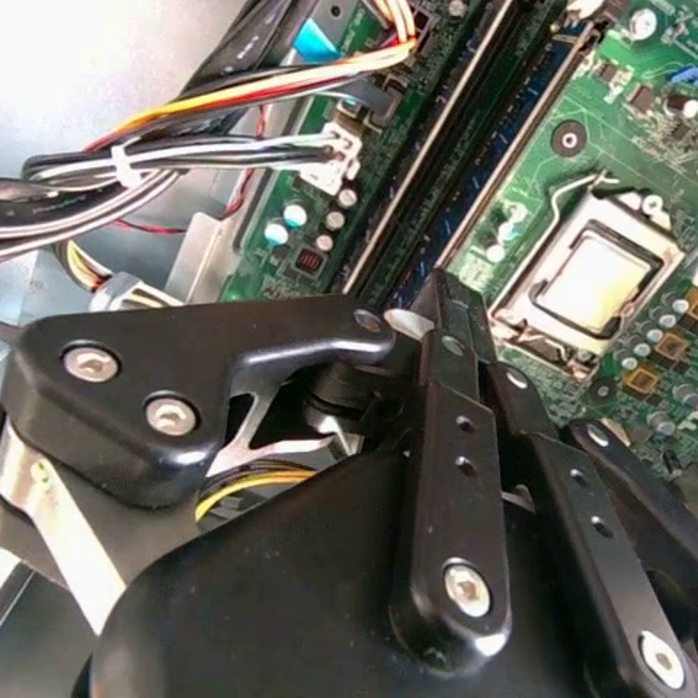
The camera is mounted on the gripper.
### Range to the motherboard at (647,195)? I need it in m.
0.204 metres

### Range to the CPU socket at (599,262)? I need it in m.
0.212 metres

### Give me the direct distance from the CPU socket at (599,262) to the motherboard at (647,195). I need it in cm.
2.8 centimetres

